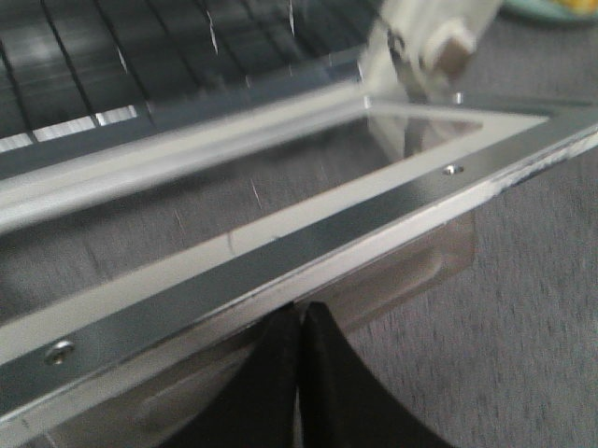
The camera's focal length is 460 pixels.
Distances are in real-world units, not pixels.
range the point at (536,278) to the point at (462,167)	17.1 centimetres
depth at the point at (16,419)	8.5 centimetres
depth to the point at (542,224)	29.8 centimetres
distance the point at (220,384) to the point at (311,405)	4.9 centimetres
Distance (the point at (16,419), the point at (542,224))	29.9 centimetres
depth of the point at (536,278)	27.7 centimetres
the point at (462,167) vs the point at (311,405) depth delta	6.2 centimetres
the point at (220,384) depth from viewpoint	12.3 centimetres
